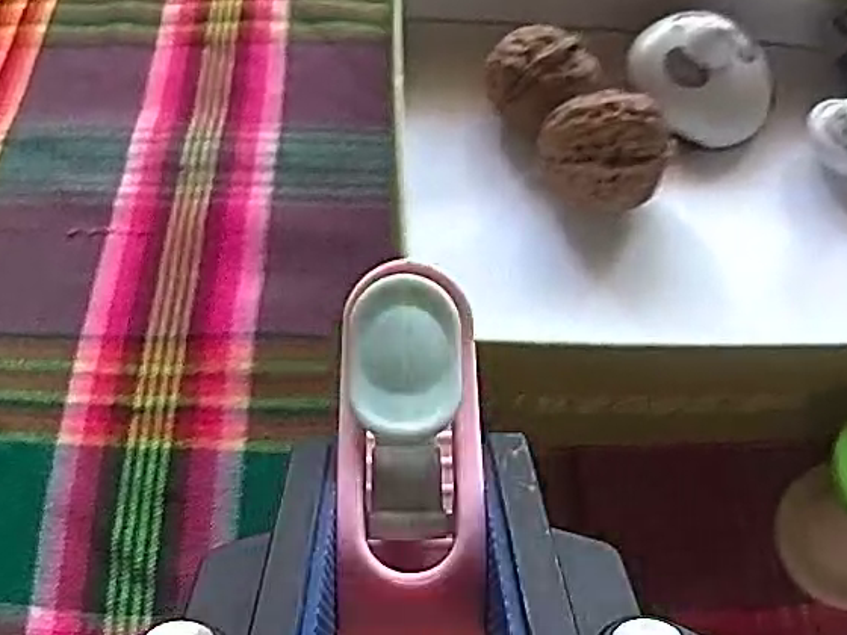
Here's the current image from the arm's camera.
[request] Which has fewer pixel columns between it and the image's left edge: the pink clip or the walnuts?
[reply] the pink clip
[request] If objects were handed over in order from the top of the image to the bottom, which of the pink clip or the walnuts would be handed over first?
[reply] the walnuts
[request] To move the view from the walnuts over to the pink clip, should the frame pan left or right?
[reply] left
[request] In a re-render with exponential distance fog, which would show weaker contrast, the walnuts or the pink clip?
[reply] the walnuts
